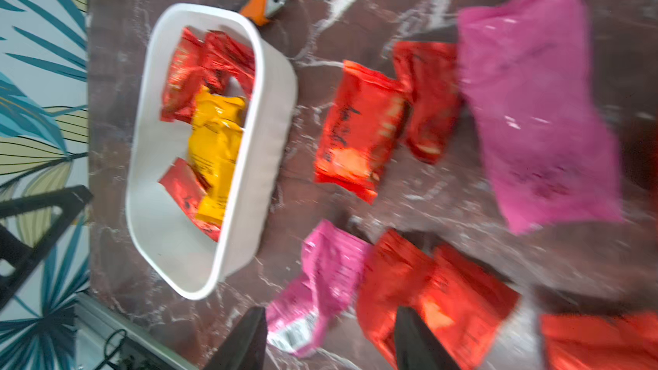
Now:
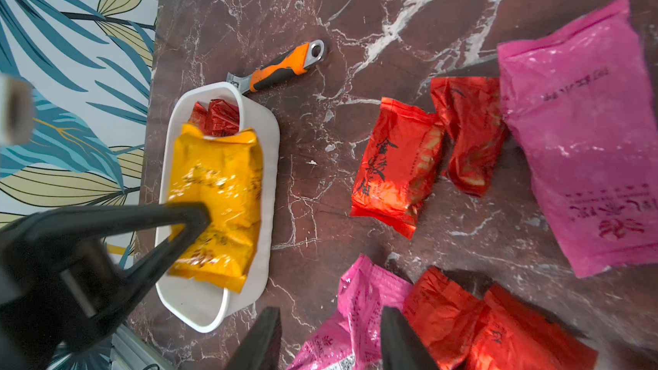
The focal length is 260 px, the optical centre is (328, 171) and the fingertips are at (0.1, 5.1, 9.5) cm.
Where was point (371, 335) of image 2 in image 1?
[332, 291]
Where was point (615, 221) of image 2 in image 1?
[546, 185]
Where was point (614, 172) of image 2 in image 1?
[550, 141]
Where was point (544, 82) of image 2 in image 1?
[499, 52]
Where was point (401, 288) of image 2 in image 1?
[362, 249]
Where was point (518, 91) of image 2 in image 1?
[475, 60]
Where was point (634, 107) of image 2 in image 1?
[573, 81]
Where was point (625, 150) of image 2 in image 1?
[561, 122]
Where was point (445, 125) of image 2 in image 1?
[406, 92]
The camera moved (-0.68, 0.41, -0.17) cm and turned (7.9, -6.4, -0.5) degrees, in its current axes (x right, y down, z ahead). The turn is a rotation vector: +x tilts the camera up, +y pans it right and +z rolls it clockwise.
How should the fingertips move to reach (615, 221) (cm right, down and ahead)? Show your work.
Same point in image 1: (546, 185)
Lens distortion: small
Corrected for the turn = (546, 185) rotated by (-7.9, 6.4, 0.5) degrees = (606, 227)
Parallax in x = 606 - 615 = -9 px, too small to triangulate
Depth ~ 12.9 cm
Right of the camera ~ 14.3 cm
Down from the camera ~ 2.3 cm
Offset = (right, down, depth) - fingertips = (14.3, 2.3, 12.9) - (0.1, 5.1, 9.5) = (14.2, -2.8, 3.4) cm
Between the fingers? no
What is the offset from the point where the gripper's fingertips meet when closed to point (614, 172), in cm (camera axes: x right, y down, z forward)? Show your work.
Same point in image 1: (550, 141)
Lens distortion: small
Corrected for the turn = (550, 141) rotated by (-7.9, 6.4, 0.5) degrees = (604, 178)
Parallax in x = 604 - 614 = -10 px
Pixels from centre = 604 - 328 = 276 px
Depth = (focal length * move right - pixels from centre * move ahead) / parallax = (260 * (-0.68) - 276 * (-0.17)) / (-10) = (-176.8 - (-46.92)) / (-10) = -129.88 / (-10) = 13.0 cm
Right of the camera = (x - centre x) * depth / focal length = (614 - 328) * 13.0 / 260 = 14.3 cm
Down from the camera = (y - centre y) * depth / focal length = (172 - 171) * 13.0 / 260 = 0.1 cm
Offset = (right, down, depth) - fingertips = (14.3, 0.1, 13.0) - (0.1, 5.1, 9.5) = (14.2, -5.0, 3.5) cm
Between the fingers? no
